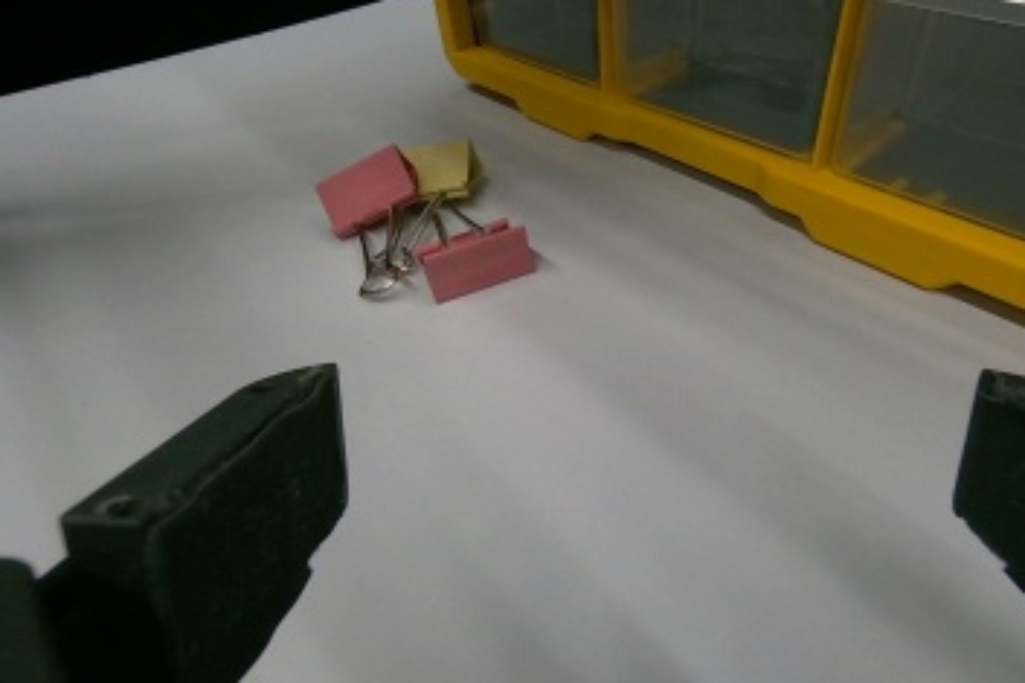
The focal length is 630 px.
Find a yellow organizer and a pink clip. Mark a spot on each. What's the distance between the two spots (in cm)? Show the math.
Yellow organizer: pixel (965, 126), depth ≈ 20.7 cm
Pink clip: pixel (370, 187), depth ≈ 27.8 cm
Gap across the image ≈ 22.1 cm
Depth gap = 27.8 - 20.7 = 7.1 cm
Distance = √(gap across the image² + depth gap²) = √(22.1² + 7.1²) = 23.2 cm
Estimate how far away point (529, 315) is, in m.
0.239
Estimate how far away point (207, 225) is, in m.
0.307
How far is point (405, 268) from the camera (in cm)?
26.0
